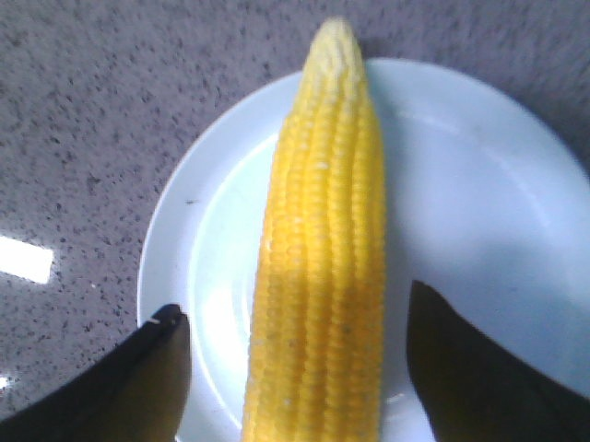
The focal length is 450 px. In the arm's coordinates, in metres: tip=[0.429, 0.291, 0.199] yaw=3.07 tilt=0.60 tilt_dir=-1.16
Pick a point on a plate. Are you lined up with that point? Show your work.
Plate: at (489, 198)
Where the gripper would land if lowered straight down: (333, 323)
Error right in the image ~ 0.053 m
Error up in the image ~ 0.044 m
Image right, in the arm's axes = (cos(yaw), sin(yaw)) = (cos(3.07), sin(3.07)) = (-0.997, 0.072)
Image up, in the arm's axes = (-sin(yaw), cos(yaw)) = (-0.072, -0.997)
Move = error right * image right + error up * image up = 0.053 * (-0.997, 0.072) + 0.044 * (-0.072, -0.997) = (-0.056, -0.040) m
Goal = tip + move = (0.429, 0.291) + (-0.056, -0.040) = (0.373, 0.251) m
Distance to move = sqrt((-0.056)**2 + (-0.040)**2) = 0.069 m
Lined up (within 0.02 m)? 0.069 >= 0.02, so no
